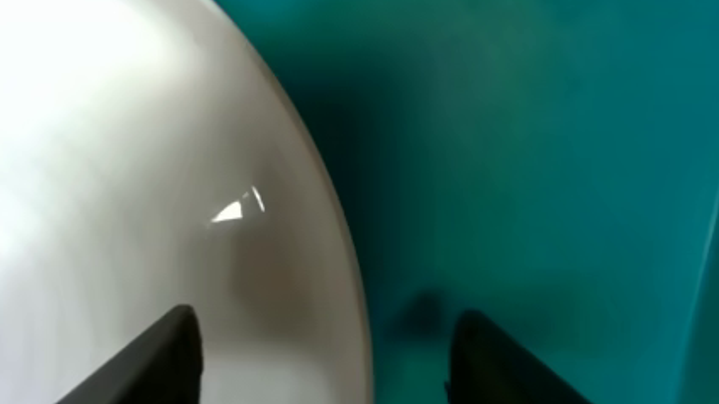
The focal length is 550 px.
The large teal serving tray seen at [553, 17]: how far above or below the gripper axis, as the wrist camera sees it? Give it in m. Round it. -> 0.05 meters up
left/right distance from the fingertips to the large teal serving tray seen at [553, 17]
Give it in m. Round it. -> 0.05 meters right
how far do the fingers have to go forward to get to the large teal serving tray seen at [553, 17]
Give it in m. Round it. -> 0.04 meters
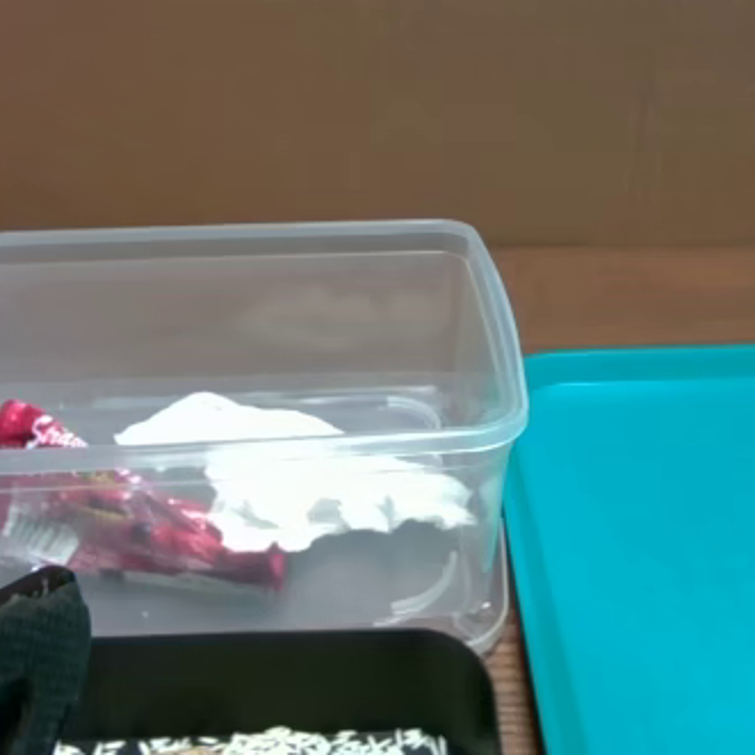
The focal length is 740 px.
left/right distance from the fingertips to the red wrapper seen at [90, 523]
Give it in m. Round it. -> 0.12 meters left
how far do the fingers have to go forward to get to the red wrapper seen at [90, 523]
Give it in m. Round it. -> 0.13 meters
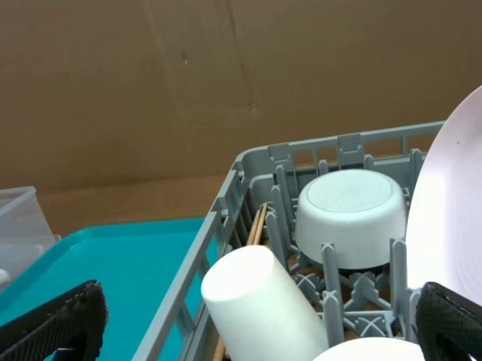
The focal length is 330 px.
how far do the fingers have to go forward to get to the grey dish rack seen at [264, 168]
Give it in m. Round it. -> 0.36 meters
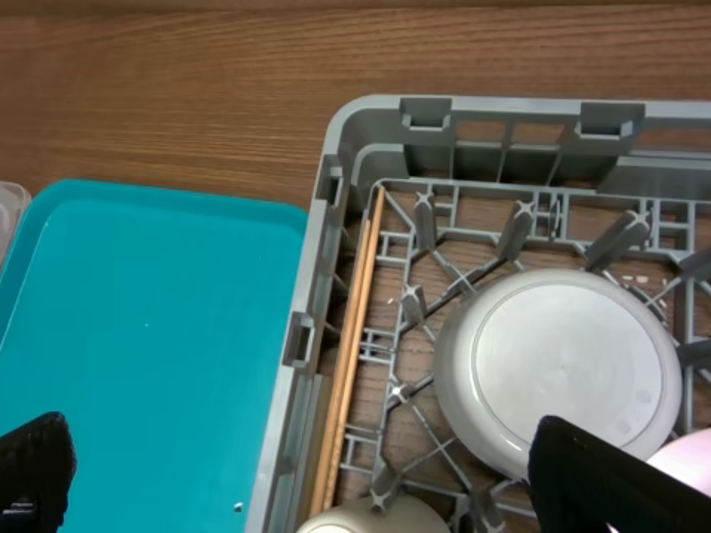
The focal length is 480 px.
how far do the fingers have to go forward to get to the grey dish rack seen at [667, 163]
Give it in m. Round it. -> 0.20 meters
